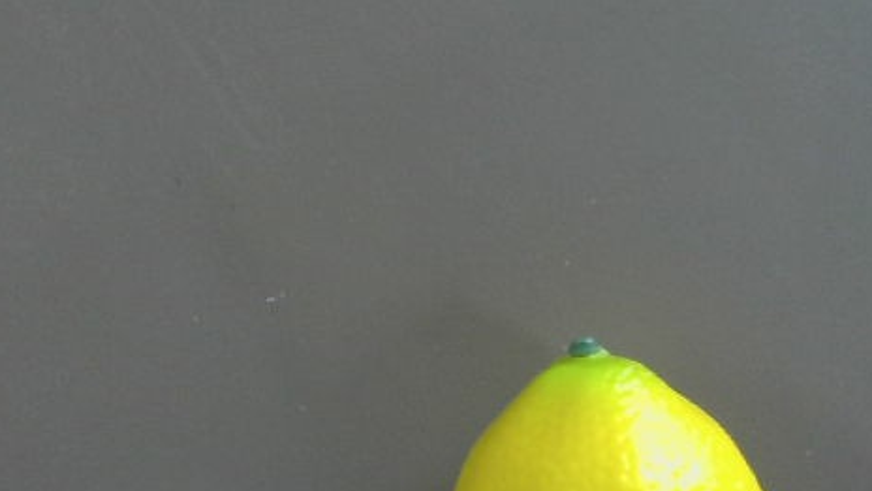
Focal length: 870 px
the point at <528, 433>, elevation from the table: 4.4cm
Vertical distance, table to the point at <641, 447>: 5.1cm
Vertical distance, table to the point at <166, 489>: 0.0cm
